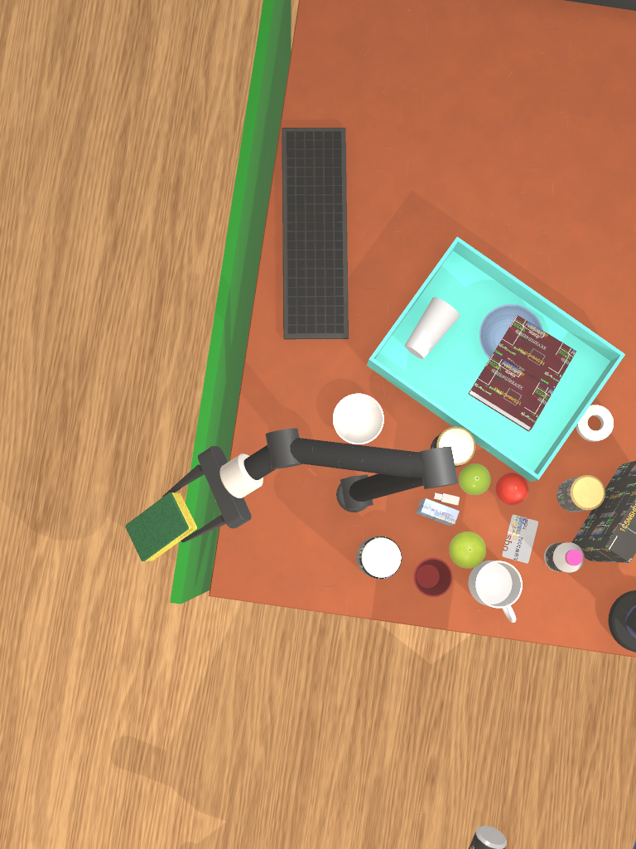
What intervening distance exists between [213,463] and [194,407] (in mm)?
1201

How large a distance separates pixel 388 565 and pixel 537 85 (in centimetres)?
103.9

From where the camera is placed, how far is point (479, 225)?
2.340 m

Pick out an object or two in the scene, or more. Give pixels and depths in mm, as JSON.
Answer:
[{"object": "jar", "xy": [378, 557], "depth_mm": 2132}, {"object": "can", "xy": [580, 493], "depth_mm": 2163}]

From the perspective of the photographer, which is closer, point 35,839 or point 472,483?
point 472,483

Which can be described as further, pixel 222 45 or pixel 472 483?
pixel 222 45

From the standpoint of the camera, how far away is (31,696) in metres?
3.010

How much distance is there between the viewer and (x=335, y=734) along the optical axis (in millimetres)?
3016

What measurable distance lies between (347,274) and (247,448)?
1.325 ft

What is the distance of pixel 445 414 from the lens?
222.4cm

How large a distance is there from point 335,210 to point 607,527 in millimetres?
823

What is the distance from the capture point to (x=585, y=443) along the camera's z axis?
229.6cm

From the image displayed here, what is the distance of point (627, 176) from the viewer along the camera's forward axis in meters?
2.358

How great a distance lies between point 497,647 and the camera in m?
3.049

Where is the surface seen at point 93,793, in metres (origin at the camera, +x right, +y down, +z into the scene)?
(-0.581, 0.955, 2.987)

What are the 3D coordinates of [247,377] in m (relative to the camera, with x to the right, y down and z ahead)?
(-0.141, -0.093, 2.296)

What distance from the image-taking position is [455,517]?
2.188 metres

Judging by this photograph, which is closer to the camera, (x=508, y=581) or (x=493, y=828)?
(x=493, y=828)
